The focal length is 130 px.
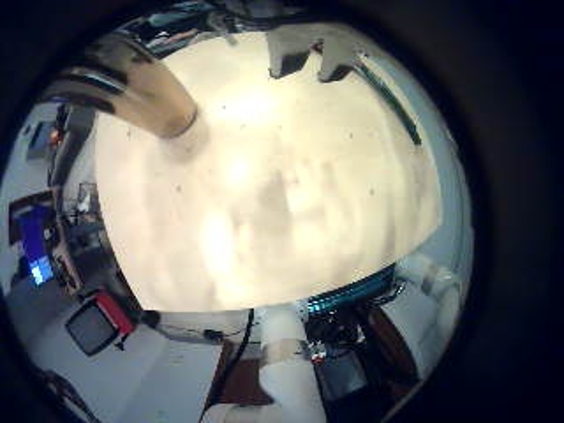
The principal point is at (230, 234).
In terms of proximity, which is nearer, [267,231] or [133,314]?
[267,231]

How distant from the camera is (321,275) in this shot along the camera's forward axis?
0.23 metres

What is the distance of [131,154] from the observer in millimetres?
230

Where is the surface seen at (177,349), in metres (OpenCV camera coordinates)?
(-0.729, 1.516, 1.288)

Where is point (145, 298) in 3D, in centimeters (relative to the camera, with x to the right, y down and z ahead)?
(-26.6, 19.6, 33.1)

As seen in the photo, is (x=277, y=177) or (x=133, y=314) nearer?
(x=277, y=177)

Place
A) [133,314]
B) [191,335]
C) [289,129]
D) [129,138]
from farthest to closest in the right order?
1. [191,335]
2. [133,314]
3. [129,138]
4. [289,129]

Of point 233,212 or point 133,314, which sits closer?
point 233,212

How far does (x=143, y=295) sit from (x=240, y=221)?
14.34 inches

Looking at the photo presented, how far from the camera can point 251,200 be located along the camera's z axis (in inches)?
8.56

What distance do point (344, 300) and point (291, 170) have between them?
38.2 centimetres

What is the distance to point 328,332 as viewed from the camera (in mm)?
316

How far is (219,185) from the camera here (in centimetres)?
22.0

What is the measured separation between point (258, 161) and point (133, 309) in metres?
1.71

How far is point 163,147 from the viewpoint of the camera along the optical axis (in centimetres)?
21.7

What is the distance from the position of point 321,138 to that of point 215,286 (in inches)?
14.03

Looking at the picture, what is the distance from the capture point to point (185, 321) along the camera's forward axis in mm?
1280

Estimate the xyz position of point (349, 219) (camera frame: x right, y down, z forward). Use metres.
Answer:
(0.218, -0.029, 0.193)

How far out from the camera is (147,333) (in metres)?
1.39

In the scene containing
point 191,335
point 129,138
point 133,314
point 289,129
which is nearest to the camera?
point 289,129

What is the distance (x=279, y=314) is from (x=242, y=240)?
0.602 ft

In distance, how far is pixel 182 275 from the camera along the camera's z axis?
28.1cm

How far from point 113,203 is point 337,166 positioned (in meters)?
0.51
